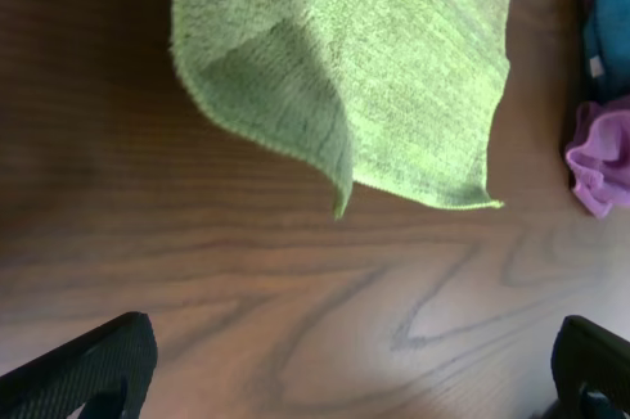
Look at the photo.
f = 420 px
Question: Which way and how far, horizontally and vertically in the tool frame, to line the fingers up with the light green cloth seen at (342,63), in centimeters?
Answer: 0.3 left, 3.7 up

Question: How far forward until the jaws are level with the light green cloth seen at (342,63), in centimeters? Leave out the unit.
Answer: 13.9

